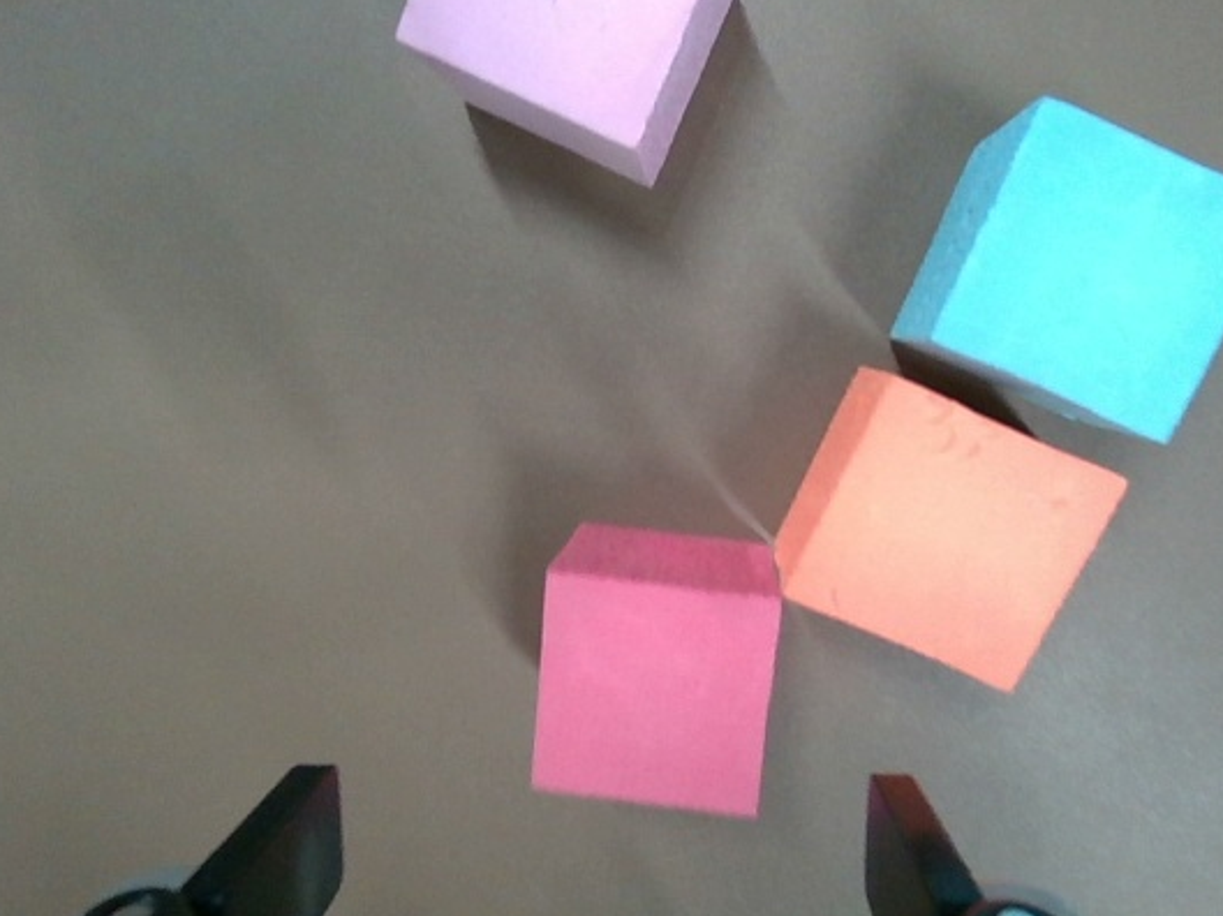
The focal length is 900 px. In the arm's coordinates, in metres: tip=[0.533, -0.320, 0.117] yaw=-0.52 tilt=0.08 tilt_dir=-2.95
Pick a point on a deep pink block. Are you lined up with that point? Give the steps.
Deep pink block: at (662, 665)
Where the gripper would land: (636, 692)
Offset right in the image ≈ 0.007 m
Offset up in the image ≈ 0.008 m
Image right, in the arm's axes = (cos(yaw), sin(yaw)) = (cos(-0.52), sin(-0.52)) = (0.868, -0.497)
Image up, in the arm's axes = (-sin(yaw), cos(yaw)) = (0.497, 0.868)
Move = offset right * image right + offset up * image up = 0.007 * (0.868, -0.497) + 0.008 * (0.497, 0.868) = (0.010, 0.003) m
Target = tip + move = (0.533, -0.320) + (0.010, 0.003) = (0.543, -0.317) m
Length of the move = sqrt(0.010^2 + 0.003^2) = 0.010 m
Lined up (within 0.02 m)? 0.010 < 0.02, so yes
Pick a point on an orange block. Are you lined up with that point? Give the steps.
Orange block: at (946, 521)
Where the gripper would land: (636, 692)
Offset right in the image ≈ 0.076 m
Offset up in the image ≈ 0.043 m
Image right, in the arm's axes = (cos(yaw), sin(yaw)) = (cos(-0.52), sin(-0.52)) = (0.868, -0.497)
Image up, in the arm's axes = (-sin(yaw), cos(yaw)) = (0.497, 0.868)
Move = offset right * image right + offset up * image up = 0.076 * (0.868, -0.497) + 0.043 * (0.497, 0.868) = (0.087, 0.000) m
Target = tip + move = (0.533, -0.320) + (0.087, 0.000) = (0.620, -0.320) m
Length of the move = sqrt(0.087^2 + 0.000^2) = 0.087 m
Lined up (within 0.02 m)? 0.087 >= 0.02, so no
